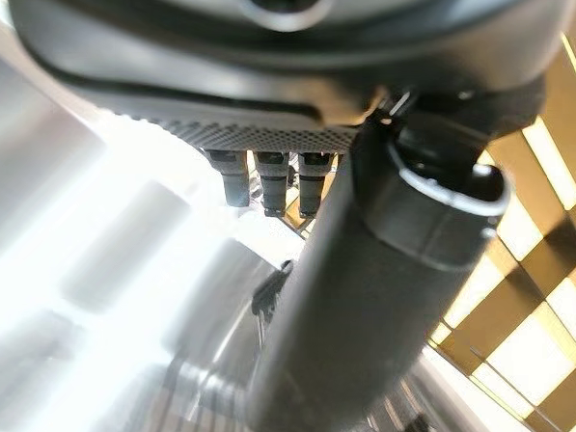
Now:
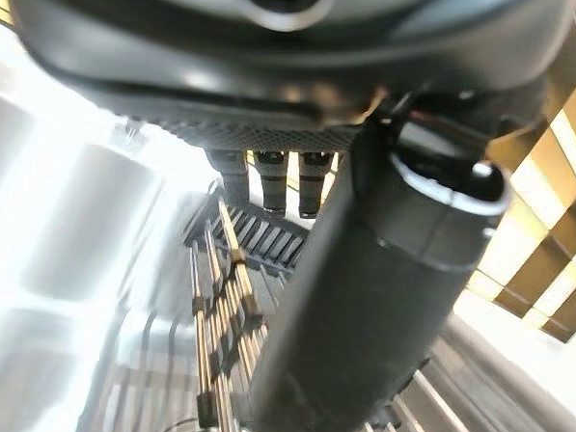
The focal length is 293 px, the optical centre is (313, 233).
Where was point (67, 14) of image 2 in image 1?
on the gripper
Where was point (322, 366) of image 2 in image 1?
on the gripper
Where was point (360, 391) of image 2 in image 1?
on the gripper
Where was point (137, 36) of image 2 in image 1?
on the gripper
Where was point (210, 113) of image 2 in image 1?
on the gripper
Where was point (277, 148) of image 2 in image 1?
on the gripper
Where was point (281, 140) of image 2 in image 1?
on the gripper
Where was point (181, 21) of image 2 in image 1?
on the gripper
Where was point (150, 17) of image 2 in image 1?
on the gripper
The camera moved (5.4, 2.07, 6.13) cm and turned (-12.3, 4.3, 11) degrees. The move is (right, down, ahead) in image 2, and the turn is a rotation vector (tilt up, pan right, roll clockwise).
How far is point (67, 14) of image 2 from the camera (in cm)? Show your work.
Match in image 1: it moves with the camera, so can't triangulate
Depth by eye: about 4.2 cm
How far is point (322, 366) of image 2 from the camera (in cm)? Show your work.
Match in image 1: it moves with the camera, so can't triangulate
Depth by eye: about 7.2 cm
